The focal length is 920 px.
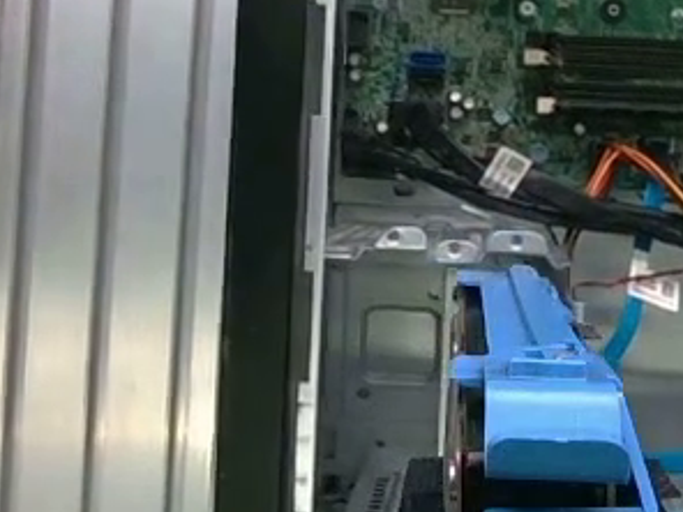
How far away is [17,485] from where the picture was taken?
1.558ft

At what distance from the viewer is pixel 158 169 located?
0.449m

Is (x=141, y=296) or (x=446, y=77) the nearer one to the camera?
(x=446, y=77)

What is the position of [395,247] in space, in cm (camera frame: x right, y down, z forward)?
(1.6, -0.3, 27.1)

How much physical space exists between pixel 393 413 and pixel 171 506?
0.116 metres

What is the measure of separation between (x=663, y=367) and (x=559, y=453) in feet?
1.079

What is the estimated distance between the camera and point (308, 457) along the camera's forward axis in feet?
0.900

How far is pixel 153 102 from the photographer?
0.446 metres

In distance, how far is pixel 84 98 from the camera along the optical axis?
1.482 ft

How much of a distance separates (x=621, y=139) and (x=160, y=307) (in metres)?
0.230

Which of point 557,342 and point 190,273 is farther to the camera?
point 190,273

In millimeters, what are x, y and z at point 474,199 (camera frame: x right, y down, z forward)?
(51, -22, 351)

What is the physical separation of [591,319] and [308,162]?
6.66 inches

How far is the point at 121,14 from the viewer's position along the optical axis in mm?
445

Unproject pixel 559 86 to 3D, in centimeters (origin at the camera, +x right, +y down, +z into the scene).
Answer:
(9.4, -7.3, 38.4)

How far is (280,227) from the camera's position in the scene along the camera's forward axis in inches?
10.28

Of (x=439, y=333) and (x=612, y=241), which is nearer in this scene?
(x=612, y=241)

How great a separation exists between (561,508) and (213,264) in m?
0.344

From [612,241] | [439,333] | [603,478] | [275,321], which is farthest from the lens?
[439,333]

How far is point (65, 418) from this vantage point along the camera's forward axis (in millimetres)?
468

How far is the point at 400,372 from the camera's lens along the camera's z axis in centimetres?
43.5

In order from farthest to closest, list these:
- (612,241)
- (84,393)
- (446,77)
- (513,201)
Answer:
(84,393) > (446,77) > (612,241) > (513,201)
